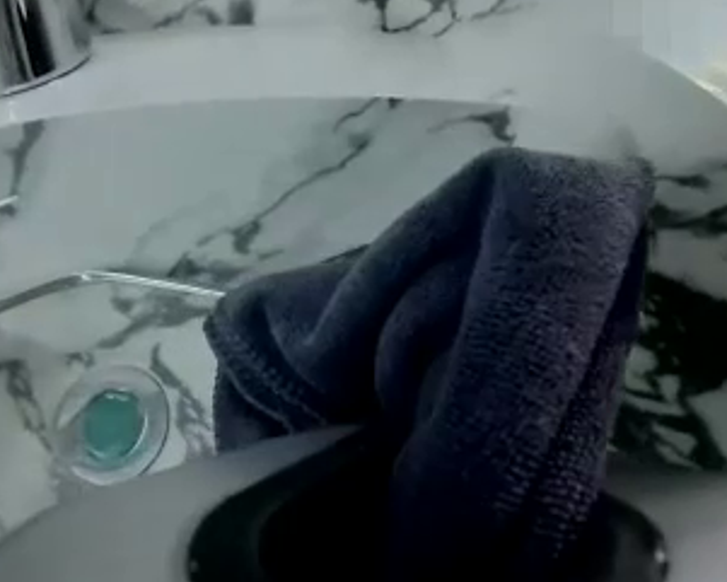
> The dark blue cloth at [484, 329] — depth? No need to be exact.
0.07 m
> What's the z-distance of pixel [624, 428] from the camera? No need to be exact.
0.11 m
> Please give distance of pixel [85, 276] from the dark blue cloth at [484, 329]. No need to be exact.
0.16 m
> How far into the scene is pixel [419, 129], counting from the camera? No need to be exact.
0.13 m
> Find the depth of pixel [576, 474]. No need to be exact.
0.06 m
> Pixel [377, 286] is further than pixel [547, 445] by how much? No need to be exact.
0.03 m
